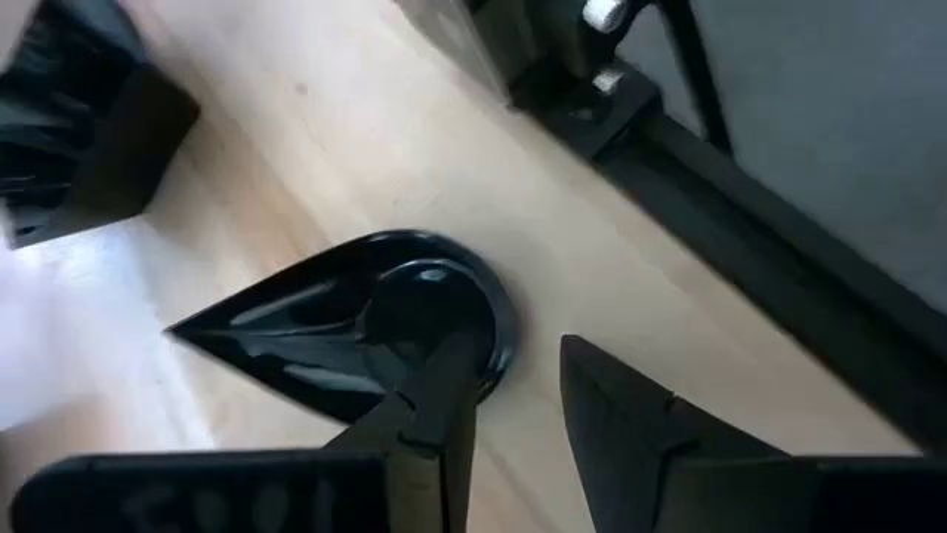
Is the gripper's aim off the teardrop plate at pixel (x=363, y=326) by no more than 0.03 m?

No

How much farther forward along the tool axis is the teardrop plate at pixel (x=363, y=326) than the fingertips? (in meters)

0.020

